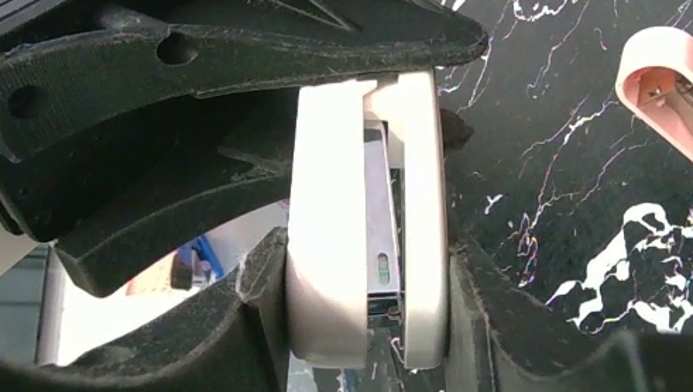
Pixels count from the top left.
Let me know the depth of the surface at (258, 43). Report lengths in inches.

5.8

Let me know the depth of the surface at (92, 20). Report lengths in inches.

5.7

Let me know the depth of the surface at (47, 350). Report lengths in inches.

86.0

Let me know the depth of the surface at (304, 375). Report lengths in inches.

20.9

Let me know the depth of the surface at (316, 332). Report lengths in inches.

4.8

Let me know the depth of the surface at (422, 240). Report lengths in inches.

5.0

